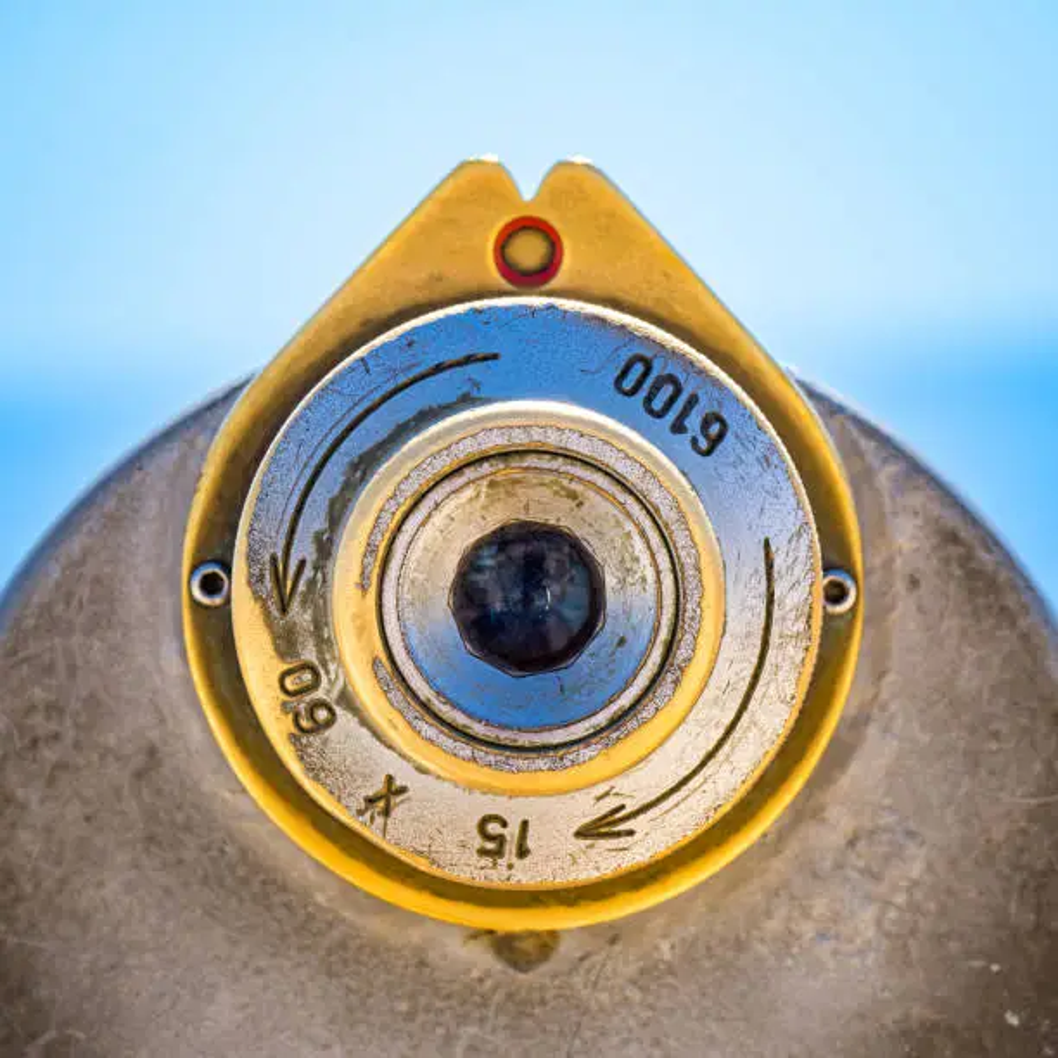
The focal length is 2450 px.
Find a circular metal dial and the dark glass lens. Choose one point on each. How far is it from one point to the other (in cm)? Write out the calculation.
Circular metal dial: pixel (481, 476), depth ≈ 24.4 cm
Dark glass lens: pixel (528, 599), depth ≈ 24.9 cm
Offset across the image ≈ 1.3 cm
Depth offset = 24.9 - 24.4 = 0.5 cm
Straight-line distance = sqrt(offset across the image^2 + depth offset^2) = sqrt(1.3^2 + 0.5^2) = 1.4 cm
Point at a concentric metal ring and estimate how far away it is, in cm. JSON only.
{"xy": [571, 474], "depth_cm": 24.4}
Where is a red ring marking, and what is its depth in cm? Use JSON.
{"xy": [528, 275], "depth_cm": 25.5}
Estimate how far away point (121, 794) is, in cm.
26.1
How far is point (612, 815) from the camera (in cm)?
24.8
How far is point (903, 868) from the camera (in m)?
0.26
